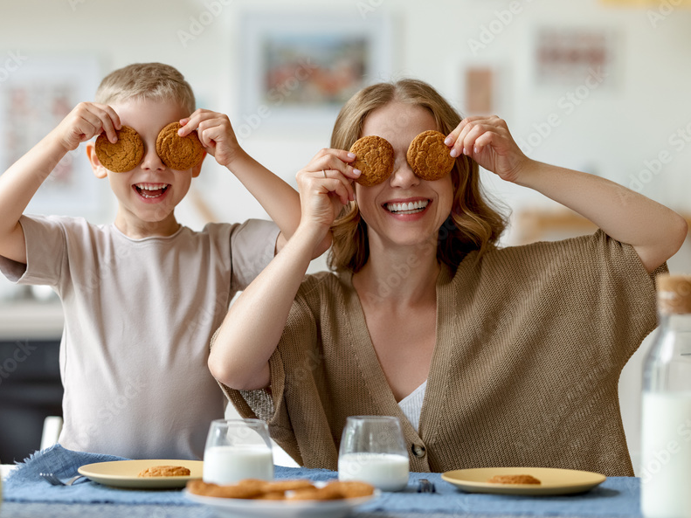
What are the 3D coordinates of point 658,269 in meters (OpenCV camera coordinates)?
(0.58, 0.02, 1.52)

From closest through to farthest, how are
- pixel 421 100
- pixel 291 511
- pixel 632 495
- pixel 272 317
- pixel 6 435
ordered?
pixel 291 511 < pixel 632 495 < pixel 272 317 < pixel 421 100 < pixel 6 435

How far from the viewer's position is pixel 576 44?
12.6ft

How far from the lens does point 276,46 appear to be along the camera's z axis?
152 inches

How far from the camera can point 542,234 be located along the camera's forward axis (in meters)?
3.76

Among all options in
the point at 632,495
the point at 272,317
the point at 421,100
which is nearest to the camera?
the point at 632,495

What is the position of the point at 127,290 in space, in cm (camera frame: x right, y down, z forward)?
(-42, 6, 154)

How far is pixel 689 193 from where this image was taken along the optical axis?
12.6ft

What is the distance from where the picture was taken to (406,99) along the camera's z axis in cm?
161

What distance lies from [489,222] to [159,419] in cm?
77

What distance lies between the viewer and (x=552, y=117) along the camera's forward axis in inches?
151

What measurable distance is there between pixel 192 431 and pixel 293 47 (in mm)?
2713

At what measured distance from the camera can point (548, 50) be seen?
3.85m

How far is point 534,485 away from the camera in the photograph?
43.1 inches

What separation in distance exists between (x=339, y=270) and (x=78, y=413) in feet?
1.94

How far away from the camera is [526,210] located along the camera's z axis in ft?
12.3

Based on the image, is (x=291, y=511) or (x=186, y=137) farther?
(x=186, y=137)

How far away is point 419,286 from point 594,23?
2695 millimetres

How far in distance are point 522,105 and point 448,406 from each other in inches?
106

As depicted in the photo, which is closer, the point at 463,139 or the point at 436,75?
the point at 463,139

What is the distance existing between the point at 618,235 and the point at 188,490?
931 mm

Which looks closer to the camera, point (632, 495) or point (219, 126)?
point (632, 495)

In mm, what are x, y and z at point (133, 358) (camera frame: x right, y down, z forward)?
(-398, 187, 1493)
